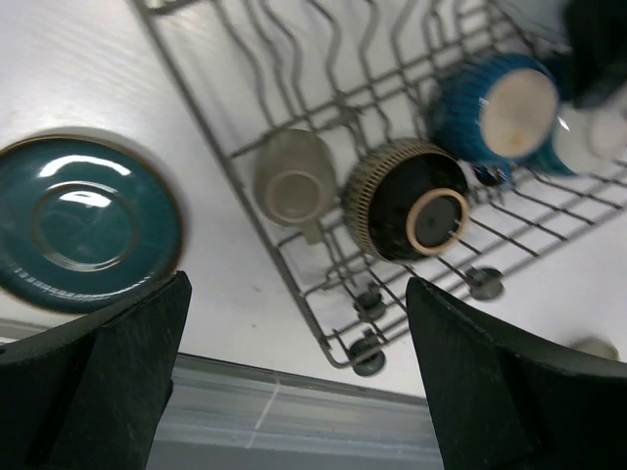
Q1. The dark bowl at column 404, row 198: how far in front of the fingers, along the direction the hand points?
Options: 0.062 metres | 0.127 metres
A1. 0.127 metres

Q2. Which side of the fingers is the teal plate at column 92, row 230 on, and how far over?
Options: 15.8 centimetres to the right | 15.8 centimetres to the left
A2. 15.8 centimetres to the left

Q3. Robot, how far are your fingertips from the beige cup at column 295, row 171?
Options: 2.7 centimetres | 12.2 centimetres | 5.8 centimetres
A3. 12.2 centimetres

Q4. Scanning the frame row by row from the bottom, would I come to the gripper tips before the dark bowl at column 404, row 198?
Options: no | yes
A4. yes

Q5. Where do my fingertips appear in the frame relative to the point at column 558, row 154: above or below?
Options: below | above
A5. below

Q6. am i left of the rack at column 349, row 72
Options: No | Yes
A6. Yes

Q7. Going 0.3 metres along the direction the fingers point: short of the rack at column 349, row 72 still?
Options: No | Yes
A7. No

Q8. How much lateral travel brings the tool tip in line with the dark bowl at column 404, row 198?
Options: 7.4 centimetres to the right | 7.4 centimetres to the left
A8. 7.4 centimetres to the right

